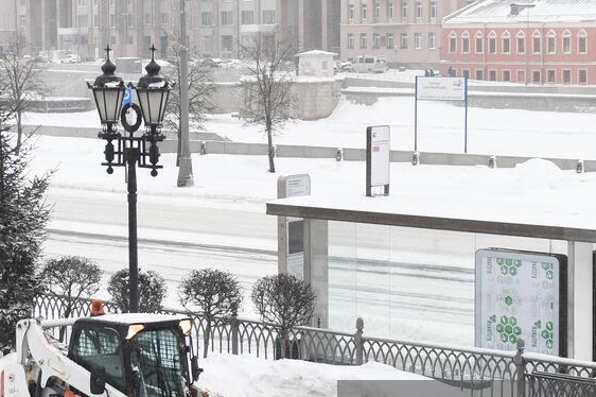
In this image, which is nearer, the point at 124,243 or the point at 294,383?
the point at 294,383

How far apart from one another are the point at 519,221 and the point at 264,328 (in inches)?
155

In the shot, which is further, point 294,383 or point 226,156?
point 226,156

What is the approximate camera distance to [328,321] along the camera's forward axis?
18.0 metres

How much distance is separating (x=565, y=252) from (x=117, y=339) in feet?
19.3

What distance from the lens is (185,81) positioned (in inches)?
1655

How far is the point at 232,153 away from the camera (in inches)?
2124

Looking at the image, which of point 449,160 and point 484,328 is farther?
point 449,160

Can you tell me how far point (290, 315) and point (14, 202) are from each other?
4.11 m

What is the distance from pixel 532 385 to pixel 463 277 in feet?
8.83

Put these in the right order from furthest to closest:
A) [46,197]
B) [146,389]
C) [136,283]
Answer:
[46,197], [136,283], [146,389]

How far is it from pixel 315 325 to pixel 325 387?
304 cm

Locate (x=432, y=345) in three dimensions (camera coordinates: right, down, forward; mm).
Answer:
(1621, 1767, 15508)

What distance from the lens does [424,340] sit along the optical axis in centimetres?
1710

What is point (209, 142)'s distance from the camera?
54.6 meters

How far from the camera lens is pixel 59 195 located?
42.2m

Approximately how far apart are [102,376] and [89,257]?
54.9ft

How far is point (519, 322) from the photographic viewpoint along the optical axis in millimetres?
15623

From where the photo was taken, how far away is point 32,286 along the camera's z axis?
57.8 ft

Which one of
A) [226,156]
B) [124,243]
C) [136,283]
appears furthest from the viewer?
[226,156]

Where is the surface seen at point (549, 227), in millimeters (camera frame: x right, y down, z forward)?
(2962, 343, 14988)

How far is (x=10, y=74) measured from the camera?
230 ft

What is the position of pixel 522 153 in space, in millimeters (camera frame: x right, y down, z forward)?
(10356, -2077, 58692)
